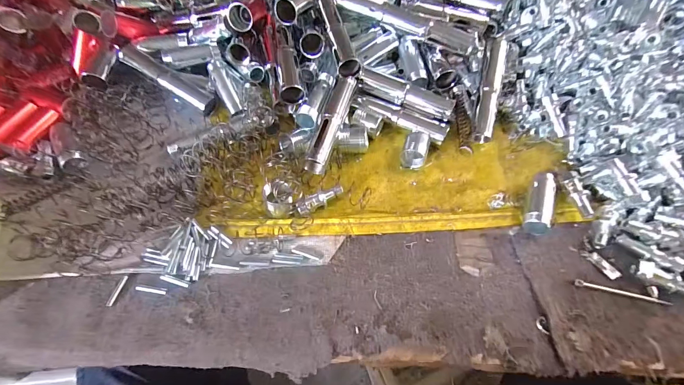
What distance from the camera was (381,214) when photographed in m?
0.343

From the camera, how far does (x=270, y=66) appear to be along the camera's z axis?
40.7 centimetres

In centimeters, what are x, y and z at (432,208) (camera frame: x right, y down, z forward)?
(9.8, 1.8, 35.0)

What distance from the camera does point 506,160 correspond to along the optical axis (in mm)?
393

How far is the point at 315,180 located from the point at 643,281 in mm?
334

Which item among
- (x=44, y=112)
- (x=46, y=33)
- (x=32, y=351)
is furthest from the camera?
(x=46, y=33)

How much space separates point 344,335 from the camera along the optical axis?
0.280m

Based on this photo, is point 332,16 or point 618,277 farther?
point 332,16

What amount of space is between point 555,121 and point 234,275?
0.402m

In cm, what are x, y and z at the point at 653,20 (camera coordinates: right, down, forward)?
(37.1, -20.5, 38.5)

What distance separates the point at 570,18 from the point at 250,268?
495 millimetres

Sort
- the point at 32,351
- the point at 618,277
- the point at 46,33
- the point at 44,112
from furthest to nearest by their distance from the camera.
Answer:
the point at 46,33, the point at 44,112, the point at 618,277, the point at 32,351

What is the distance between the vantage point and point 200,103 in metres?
0.393

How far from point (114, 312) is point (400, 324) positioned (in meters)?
0.254

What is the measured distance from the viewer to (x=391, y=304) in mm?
297

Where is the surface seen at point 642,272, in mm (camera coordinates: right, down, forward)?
(283, 76, 304)

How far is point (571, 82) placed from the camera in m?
0.405

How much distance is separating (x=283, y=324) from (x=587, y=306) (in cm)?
27.8

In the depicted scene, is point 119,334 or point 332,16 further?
point 332,16

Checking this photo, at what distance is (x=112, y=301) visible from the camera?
29.1 cm

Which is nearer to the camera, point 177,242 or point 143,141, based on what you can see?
point 177,242

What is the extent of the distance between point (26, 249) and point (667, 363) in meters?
0.585

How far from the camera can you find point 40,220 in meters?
0.316
